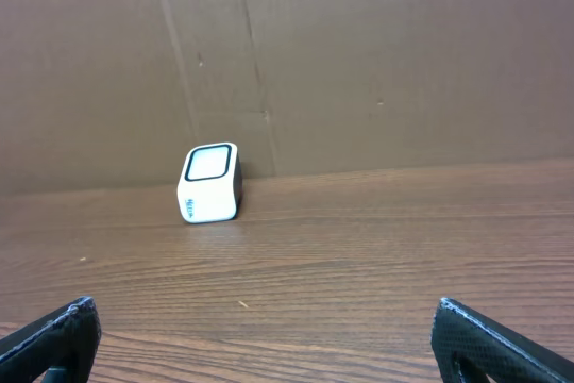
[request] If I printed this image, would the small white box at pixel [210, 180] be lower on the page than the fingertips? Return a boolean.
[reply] false
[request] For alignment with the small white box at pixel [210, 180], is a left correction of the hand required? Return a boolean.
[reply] true
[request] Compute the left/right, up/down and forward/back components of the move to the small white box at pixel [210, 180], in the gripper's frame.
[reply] left 8.4 cm, down 13.6 cm and forward 41.7 cm
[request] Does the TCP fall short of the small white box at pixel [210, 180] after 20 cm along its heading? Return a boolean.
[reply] true
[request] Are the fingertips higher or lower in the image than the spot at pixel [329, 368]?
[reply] higher
